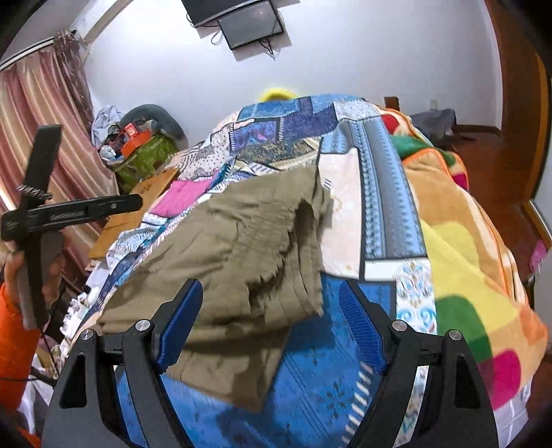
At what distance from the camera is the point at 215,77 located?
1275 millimetres

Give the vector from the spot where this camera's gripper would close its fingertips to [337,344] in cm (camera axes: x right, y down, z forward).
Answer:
(5.9, 6.6, 3.2)

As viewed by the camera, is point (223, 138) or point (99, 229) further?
point (99, 229)

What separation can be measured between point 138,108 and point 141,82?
281mm

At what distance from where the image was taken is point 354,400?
115mm

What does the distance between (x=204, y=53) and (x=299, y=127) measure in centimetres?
123.8

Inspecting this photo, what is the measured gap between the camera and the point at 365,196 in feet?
1.070

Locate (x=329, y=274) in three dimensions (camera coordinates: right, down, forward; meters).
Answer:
(0.068, 0.052, 0.232)

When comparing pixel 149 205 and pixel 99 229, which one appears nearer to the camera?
pixel 149 205

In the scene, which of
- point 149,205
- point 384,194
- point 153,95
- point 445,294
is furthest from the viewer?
point 153,95

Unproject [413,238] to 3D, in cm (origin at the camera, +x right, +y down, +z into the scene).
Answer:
(18.3, 1.3, 22.7)

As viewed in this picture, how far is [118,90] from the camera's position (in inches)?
51.36

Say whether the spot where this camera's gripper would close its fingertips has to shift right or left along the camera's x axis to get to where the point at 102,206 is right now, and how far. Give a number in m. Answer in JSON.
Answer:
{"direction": "left", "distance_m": 0.156}

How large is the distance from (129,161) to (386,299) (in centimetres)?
181.4

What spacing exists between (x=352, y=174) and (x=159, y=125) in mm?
1703

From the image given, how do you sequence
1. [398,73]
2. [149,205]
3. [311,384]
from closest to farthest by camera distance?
[311,384] → [149,205] → [398,73]

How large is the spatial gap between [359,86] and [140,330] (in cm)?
169.1

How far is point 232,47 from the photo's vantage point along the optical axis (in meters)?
1.042

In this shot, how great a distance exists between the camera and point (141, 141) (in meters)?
1.351

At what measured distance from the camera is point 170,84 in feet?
4.309

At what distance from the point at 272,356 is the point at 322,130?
57.2cm

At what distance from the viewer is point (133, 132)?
1.296 meters

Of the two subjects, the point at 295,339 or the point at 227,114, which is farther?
the point at 227,114

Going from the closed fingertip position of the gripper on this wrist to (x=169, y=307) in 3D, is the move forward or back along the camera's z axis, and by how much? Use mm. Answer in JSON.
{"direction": "back", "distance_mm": 46}

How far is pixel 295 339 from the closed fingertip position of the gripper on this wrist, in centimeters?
7.7

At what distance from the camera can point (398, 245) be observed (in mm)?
231

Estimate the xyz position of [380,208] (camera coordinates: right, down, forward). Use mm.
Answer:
(168, -30, 291)
